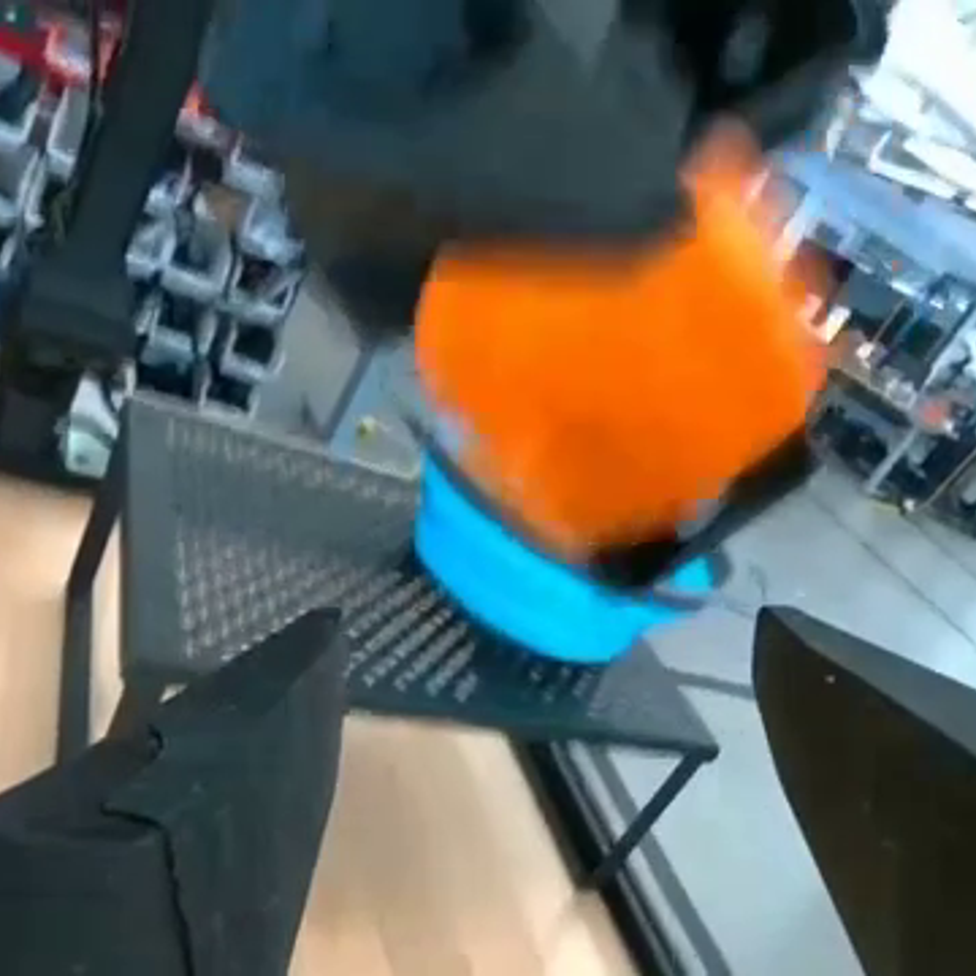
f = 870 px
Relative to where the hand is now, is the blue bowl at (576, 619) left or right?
Right

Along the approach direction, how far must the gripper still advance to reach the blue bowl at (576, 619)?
About 28.5cm

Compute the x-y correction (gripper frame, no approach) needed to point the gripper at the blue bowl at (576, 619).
Right 4.5cm, down 15.5cm

